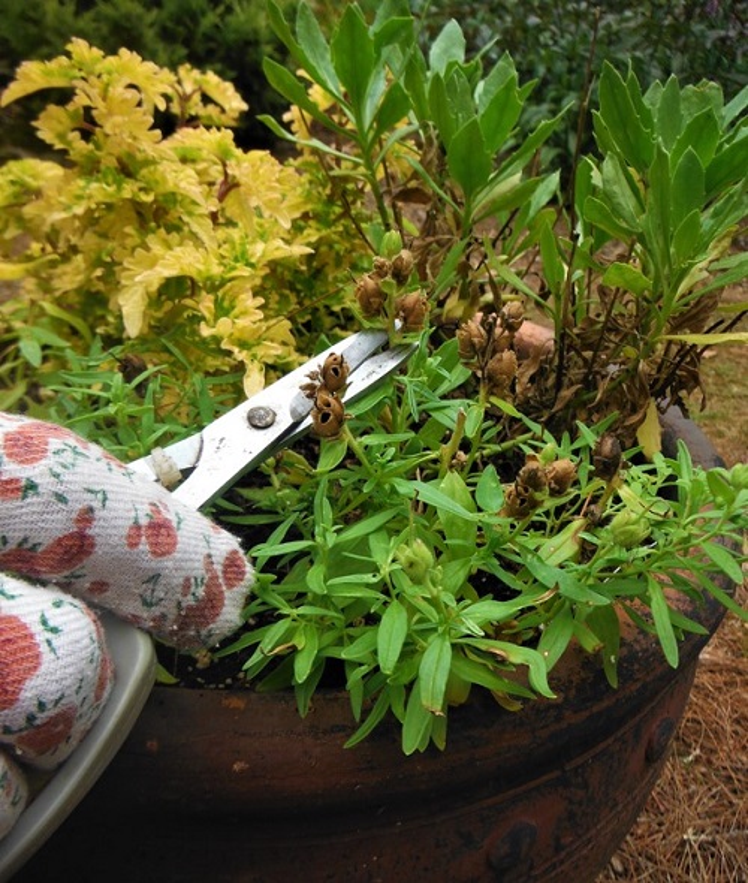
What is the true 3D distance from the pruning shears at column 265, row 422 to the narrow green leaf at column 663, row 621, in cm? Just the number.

15.9

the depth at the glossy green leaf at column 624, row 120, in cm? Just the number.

57.8

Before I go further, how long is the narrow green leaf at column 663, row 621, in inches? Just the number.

1.3

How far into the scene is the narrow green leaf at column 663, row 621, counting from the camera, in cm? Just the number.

50.6

